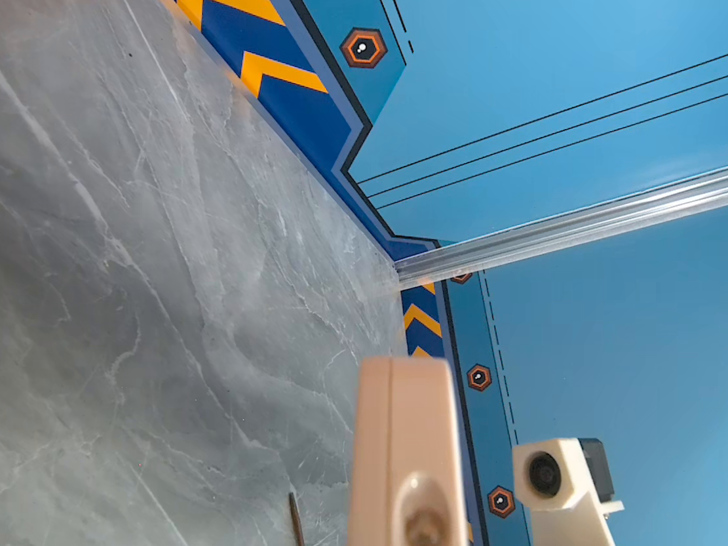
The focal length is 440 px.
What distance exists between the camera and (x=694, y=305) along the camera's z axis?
0.662 m

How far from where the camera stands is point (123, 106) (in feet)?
0.981

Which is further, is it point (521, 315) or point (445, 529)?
point (521, 315)

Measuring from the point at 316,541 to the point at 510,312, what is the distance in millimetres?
540

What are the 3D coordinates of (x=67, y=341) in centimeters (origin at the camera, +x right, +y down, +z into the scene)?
(-13.9, 3.2, 22.4)

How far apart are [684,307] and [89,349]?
793mm

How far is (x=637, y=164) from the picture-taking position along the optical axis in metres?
0.660

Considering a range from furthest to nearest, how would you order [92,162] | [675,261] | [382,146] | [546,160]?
[675,261] → [546,160] → [382,146] → [92,162]

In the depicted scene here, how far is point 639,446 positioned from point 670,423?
58mm

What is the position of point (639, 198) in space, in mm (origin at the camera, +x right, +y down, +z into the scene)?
(480, -120, 729)

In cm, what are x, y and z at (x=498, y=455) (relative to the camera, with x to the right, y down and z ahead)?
(23.0, 29.2, 70.8)

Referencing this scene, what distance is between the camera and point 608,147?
2.044 feet

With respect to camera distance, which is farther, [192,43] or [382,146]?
[382,146]

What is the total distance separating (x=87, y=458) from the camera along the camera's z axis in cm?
21.7

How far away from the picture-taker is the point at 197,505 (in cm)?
26.4

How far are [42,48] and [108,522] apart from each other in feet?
0.748

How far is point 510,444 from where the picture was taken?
70.7 cm

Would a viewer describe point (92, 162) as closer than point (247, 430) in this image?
Yes

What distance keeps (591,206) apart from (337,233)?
0.476 metres

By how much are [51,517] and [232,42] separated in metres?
0.395

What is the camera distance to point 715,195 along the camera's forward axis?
68.8 centimetres

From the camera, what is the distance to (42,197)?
0.234 metres

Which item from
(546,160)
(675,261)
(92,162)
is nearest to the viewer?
(92,162)
